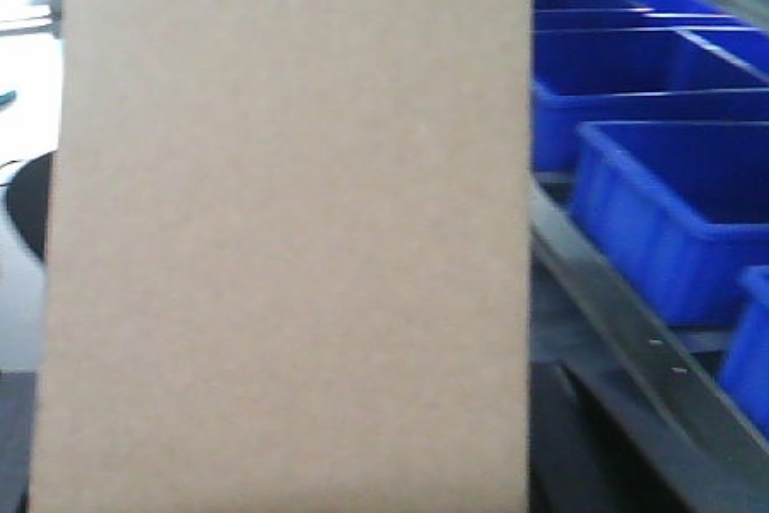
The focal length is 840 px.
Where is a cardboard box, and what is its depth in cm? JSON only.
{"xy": [284, 187], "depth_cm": 8.2}
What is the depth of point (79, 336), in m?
0.08
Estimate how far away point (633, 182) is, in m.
1.01
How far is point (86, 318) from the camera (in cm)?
8.0
